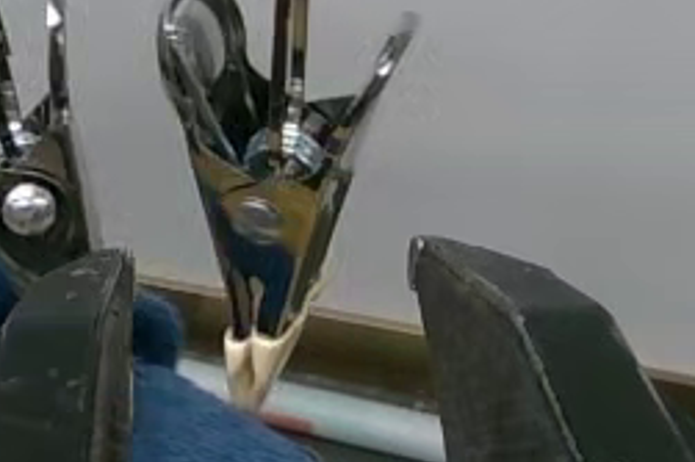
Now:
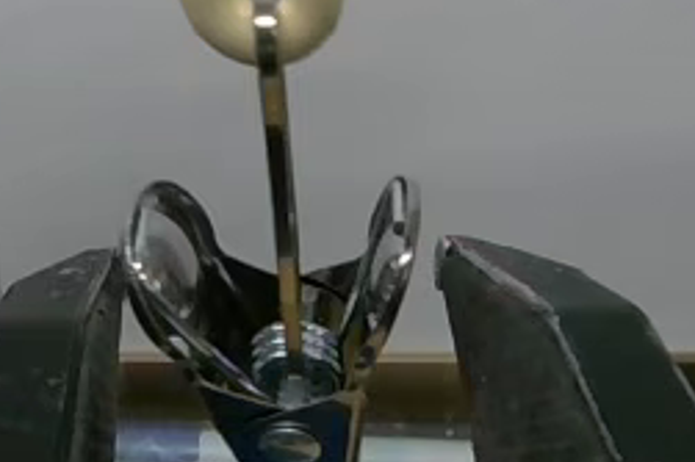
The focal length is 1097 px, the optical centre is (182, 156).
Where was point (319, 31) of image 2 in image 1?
moved
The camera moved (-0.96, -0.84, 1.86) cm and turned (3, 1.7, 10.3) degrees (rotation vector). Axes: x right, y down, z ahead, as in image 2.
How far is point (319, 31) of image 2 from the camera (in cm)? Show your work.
Same point in image 1: it moved, so can't triangulate
Depth ≈ 12.7 cm
